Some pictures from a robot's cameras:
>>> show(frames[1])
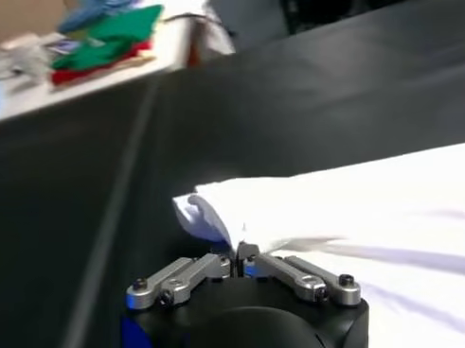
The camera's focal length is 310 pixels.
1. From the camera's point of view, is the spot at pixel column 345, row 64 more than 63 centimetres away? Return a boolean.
False
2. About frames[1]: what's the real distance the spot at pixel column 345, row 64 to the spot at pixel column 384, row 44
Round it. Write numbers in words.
Five centimetres
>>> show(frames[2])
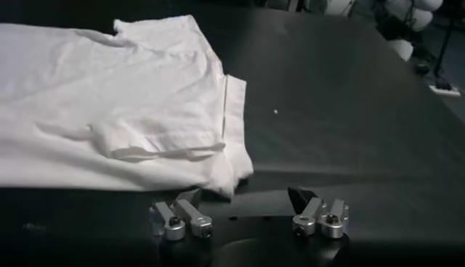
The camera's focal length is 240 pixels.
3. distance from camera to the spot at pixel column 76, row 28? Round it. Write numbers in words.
Forty-nine centimetres
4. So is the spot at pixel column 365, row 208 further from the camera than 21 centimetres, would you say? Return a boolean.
True
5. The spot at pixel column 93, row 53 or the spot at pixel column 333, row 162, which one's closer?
The spot at pixel column 333, row 162
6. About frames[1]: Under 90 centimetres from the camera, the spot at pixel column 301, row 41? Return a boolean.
True
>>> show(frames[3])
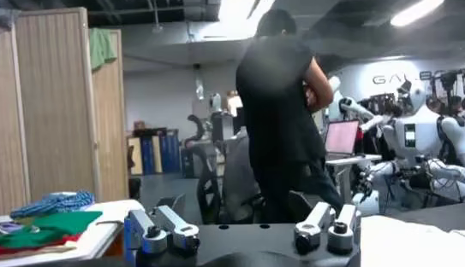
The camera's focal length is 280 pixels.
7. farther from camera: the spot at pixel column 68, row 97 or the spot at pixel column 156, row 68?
The spot at pixel column 156, row 68
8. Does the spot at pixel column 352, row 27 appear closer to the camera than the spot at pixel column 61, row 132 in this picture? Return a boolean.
False
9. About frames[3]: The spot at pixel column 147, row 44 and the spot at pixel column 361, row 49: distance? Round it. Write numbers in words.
Four hundred thirty centimetres
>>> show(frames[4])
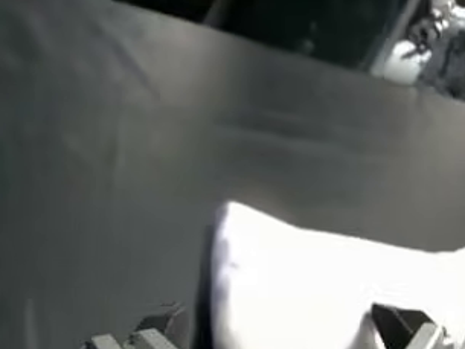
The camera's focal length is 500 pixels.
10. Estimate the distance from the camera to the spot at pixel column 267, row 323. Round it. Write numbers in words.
Twenty-five centimetres
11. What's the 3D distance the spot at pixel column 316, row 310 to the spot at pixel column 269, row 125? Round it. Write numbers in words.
Nineteen centimetres
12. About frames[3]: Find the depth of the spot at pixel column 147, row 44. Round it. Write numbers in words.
Five hundred forty-nine centimetres
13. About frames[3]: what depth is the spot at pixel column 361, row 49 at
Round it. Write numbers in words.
Five hundred seventy-two centimetres
